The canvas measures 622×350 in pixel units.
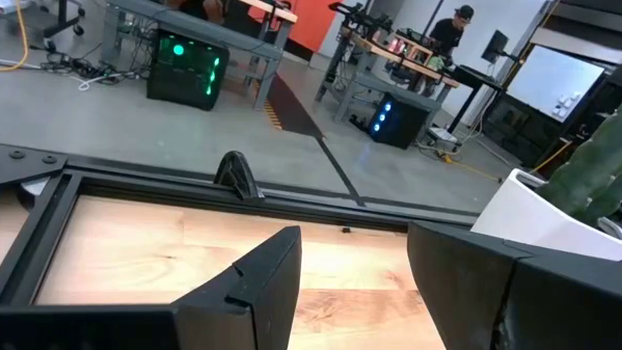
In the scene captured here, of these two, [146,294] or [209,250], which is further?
[209,250]

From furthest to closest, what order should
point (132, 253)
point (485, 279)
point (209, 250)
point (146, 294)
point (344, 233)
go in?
point (344, 233) > point (209, 250) > point (132, 253) > point (146, 294) > point (485, 279)

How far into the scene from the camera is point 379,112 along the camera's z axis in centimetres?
292.5

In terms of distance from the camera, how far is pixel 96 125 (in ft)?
5.341

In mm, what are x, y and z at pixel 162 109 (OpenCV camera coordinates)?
(-885, -391, 2038)

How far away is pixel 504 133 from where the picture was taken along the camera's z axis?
354.4 centimetres

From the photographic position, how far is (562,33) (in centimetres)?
340.4

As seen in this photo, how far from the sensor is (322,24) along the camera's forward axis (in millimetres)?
3152

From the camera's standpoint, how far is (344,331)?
0.282 m

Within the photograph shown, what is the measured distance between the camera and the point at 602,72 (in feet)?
9.659

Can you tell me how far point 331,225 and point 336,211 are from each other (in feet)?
0.065

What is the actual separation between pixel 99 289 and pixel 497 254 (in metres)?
0.254

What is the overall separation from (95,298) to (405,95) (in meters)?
2.895

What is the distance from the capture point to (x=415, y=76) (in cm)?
280.2

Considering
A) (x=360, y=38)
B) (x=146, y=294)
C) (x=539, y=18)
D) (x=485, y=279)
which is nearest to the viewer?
(x=485, y=279)

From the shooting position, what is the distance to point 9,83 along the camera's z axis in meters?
1.656

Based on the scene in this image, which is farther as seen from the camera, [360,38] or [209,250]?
[360,38]

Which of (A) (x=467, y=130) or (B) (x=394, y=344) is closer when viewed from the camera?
(B) (x=394, y=344)

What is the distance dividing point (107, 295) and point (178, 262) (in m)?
0.057

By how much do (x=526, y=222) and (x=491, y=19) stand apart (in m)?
4.109

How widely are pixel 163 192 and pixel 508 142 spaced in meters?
3.914

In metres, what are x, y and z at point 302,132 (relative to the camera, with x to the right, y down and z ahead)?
(-0.058, -0.316, 2.517)

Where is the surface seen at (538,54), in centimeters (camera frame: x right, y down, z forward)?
(228.1, -120.8, 327.6)
